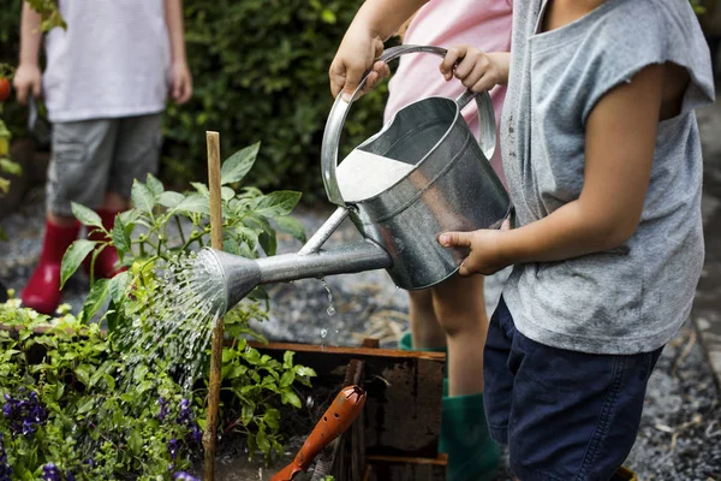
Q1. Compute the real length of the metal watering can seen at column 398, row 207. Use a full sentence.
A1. The overall length of the metal watering can seen at column 398, row 207 works out to 0.41 m.

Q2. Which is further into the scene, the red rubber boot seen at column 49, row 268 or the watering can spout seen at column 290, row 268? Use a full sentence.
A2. Checking the red rubber boot seen at column 49, row 268 against the watering can spout seen at column 290, row 268, the farther from the camera turns out to be the red rubber boot.

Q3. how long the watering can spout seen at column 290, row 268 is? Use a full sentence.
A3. At full length, the watering can spout seen at column 290, row 268 measures close to 0.22 m.

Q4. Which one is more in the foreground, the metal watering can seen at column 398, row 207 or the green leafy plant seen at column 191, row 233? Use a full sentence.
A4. Of the green leafy plant seen at column 191, row 233 and the metal watering can seen at column 398, row 207, the one nearer the lens is the metal watering can.

